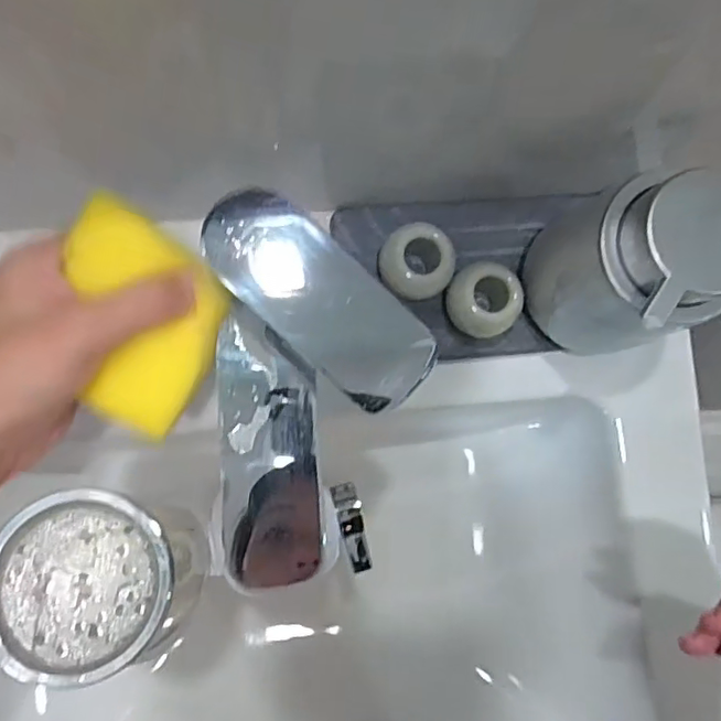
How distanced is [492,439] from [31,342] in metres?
0.329

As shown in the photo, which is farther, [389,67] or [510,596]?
[510,596]

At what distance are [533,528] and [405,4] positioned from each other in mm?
349

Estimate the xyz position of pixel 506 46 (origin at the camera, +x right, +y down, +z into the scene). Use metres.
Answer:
(0.086, -0.184, 0.374)

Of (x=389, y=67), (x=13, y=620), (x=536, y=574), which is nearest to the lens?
(x=13, y=620)

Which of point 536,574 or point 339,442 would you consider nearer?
point 536,574

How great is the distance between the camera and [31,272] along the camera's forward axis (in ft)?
0.815

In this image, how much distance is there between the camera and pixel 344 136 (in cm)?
39.4

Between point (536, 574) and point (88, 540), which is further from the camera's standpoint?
point (536, 574)

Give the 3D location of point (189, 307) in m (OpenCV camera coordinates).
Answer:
(-0.069, -0.021, 0.257)

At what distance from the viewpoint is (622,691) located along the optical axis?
408 millimetres

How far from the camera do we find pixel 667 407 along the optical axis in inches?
16.66

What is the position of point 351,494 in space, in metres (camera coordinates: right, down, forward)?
(-0.004, 0.064, 0.307)

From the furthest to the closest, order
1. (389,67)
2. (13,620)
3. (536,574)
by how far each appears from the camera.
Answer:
1. (536,574)
2. (389,67)
3. (13,620)

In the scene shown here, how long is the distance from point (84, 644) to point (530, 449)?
1.085 ft

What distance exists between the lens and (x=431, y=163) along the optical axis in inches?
15.59

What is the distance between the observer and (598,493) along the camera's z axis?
16.91 inches

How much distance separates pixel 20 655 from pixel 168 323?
124mm

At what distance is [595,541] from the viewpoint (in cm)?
42.8

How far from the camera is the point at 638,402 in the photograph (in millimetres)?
422

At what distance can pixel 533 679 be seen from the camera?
42.6cm

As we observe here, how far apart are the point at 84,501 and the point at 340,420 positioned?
0.292 meters

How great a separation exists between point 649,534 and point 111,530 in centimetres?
34.4
